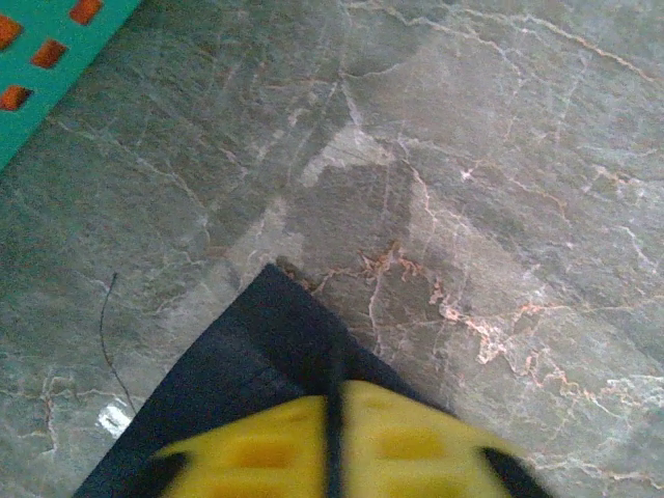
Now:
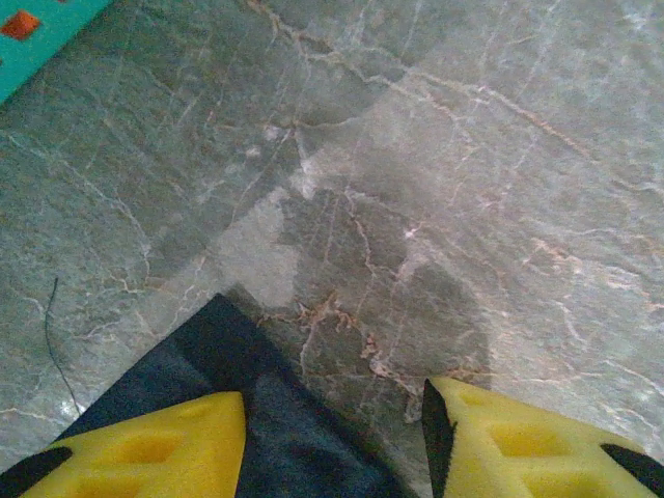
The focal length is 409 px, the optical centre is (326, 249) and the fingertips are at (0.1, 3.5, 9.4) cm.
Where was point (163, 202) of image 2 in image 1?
[217, 171]
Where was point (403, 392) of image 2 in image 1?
[474, 334]
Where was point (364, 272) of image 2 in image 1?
[425, 218]
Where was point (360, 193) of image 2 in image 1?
[413, 139]
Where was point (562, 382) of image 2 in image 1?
[635, 307]
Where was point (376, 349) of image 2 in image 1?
[443, 293]
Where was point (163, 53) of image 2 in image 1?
[201, 20]
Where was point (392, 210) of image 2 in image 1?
[447, 152]
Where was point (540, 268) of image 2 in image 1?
[601, 194]
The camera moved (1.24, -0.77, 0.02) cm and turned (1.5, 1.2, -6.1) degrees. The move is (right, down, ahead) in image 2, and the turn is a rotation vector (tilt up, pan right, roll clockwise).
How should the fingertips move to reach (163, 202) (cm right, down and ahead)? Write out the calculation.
Match in image 1: (217, 171)
Lens distortion: small
Without the rotation = (217, 171) rotated by (-1.5, -1.2, 6.1) degrees = (217, 170)
Disparity in x = 217 - 163 = 54 px
Pixels from centre = 217 - 326 = -109 px
Depth = (focal length * move right - pixels from centre * move ahead) / disparity = (409 * 1.24 - (-109) * 0.02) / 54 = (507.16 - (-2.18)) / 54 = 509.34 / 54 = 9.4 cm
Right of the camera = (x - centre x) * depth / focal length = (163 - 326) * 9.4 / 409 = -3.7 cm
Down from the camera = (y - centre y) * depth / focal length = (202 - 249) * 9.4 / 409 = -1.1 cm
Offset = (right, down, depth) - fingertips = (-3.7, -1.1, 9.4) - (0.1, 3.5, 9.4) = (-3.8, -4.6, 0.0) cm
Is that point where the fingertips would close? no
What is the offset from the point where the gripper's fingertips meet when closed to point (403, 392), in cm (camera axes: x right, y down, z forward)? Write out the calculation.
Match in image 1: (474, 334)
Lens distortion: small
Without the rotation = (474, 334) rotated by (-1.5, -1.2, 6.1) degrees = (455, 359)
Disparity in x = 455 - 403 = 52 px
Pixels from centre = 455 - 326 = 129 px
Depth = (focal length * move right - pixels from centre * move ahead) / disparity = (409 * 1.24 - 129 * 0.02) / 52 = (507.16 - 2.58) / 52 = 504.58 / 52 = 9.7 cm
Right of the camera = (x - centre x) * depth / focal length = (403 - 326) * 9.7 / 409 = 1.8 cm
Down from the camera = (y - centre y) * depth / focal length = (392 - 249) * 9.7 / 409 = 3.4 cm
Offset = (right, down, depth) - fingertips = (1.8, 3.4, 9.7) - (0.1, 3.5, 9.4) = (1.7, -0.1, 0.3) cm
Is that point where the fingertips would close? yes
